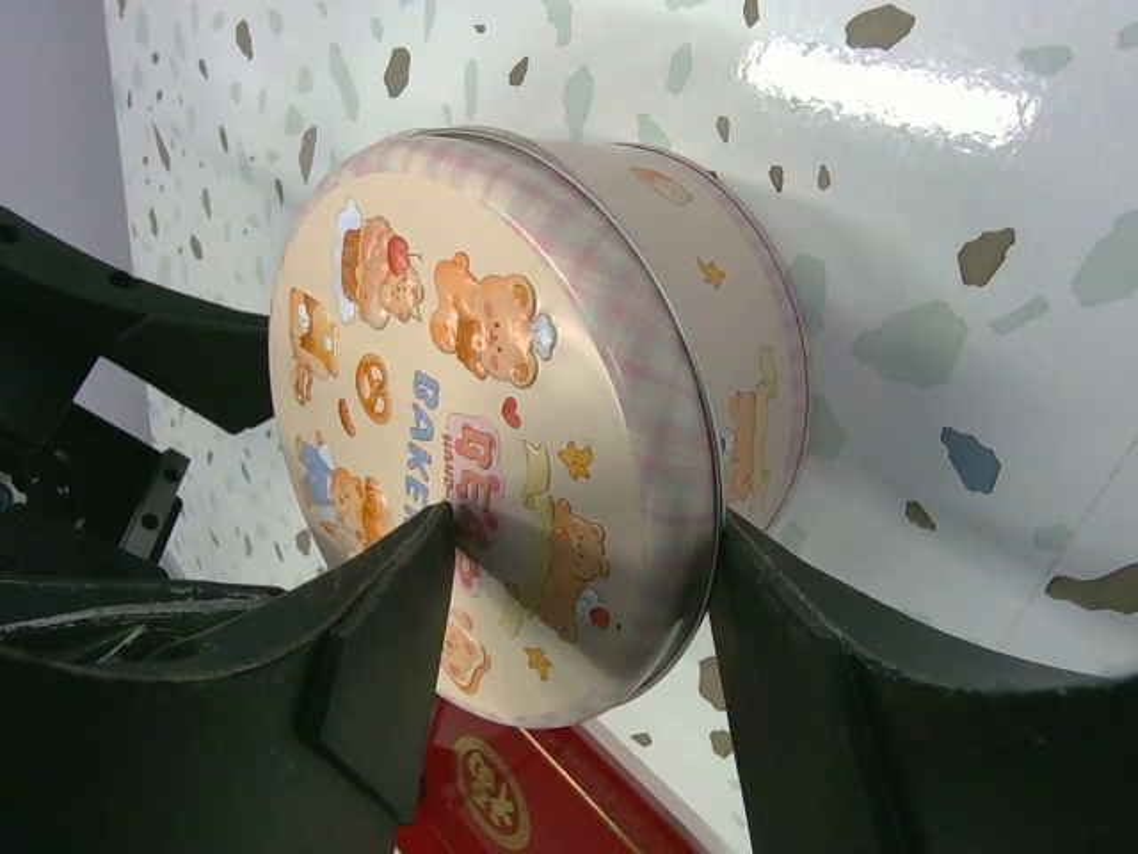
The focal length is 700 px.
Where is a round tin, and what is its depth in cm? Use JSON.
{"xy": [536, 337], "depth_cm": 12.0}
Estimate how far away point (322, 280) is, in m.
0.156
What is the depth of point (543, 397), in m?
0.122
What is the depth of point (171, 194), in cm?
44.1
